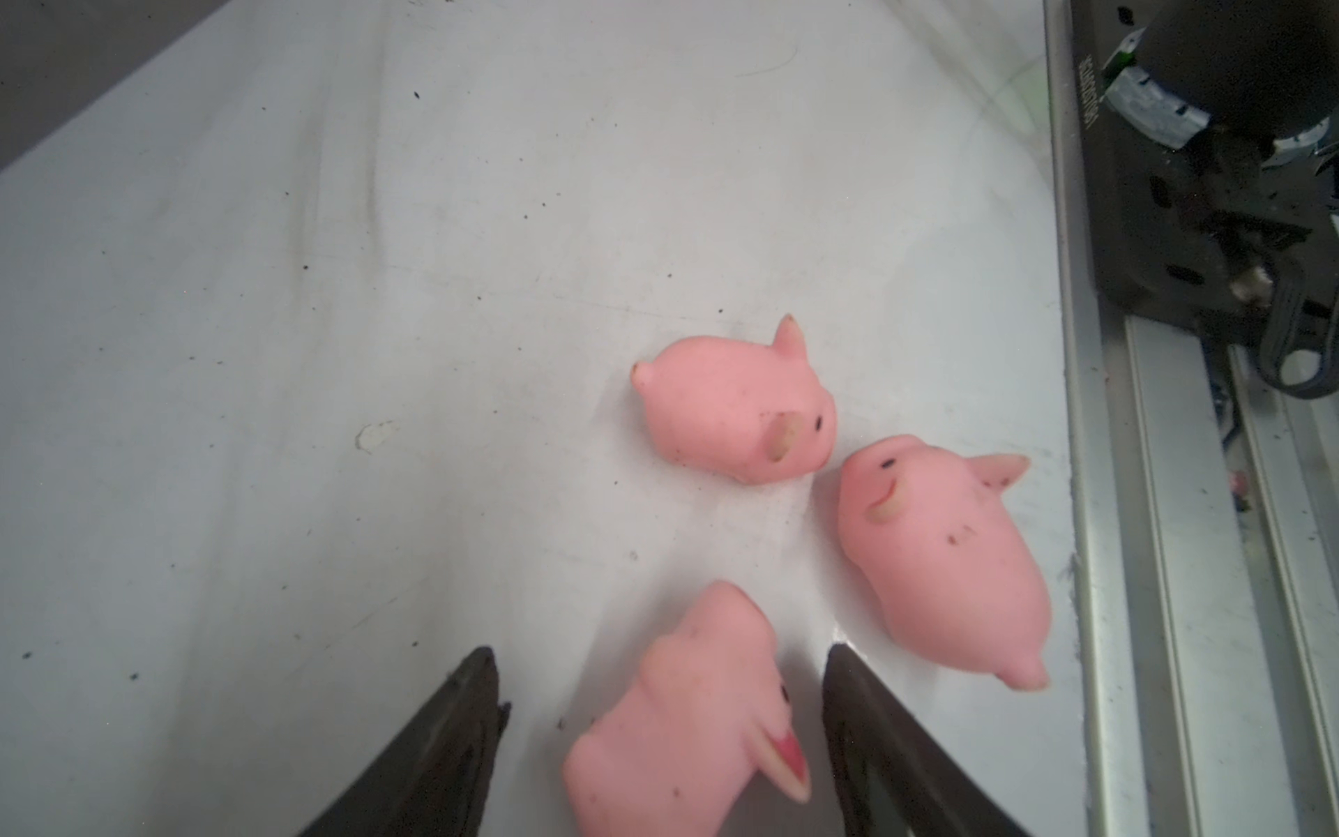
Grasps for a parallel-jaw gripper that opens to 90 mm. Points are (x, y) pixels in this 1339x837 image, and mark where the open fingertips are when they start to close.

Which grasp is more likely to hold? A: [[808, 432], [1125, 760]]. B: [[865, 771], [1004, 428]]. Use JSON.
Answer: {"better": "B", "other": "finger_hits_object"}

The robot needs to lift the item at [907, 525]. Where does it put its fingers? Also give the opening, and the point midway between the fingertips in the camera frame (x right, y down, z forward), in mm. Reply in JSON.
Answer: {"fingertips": [[771, 560], [872, 393]], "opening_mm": 51, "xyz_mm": [40, 15, 115]}

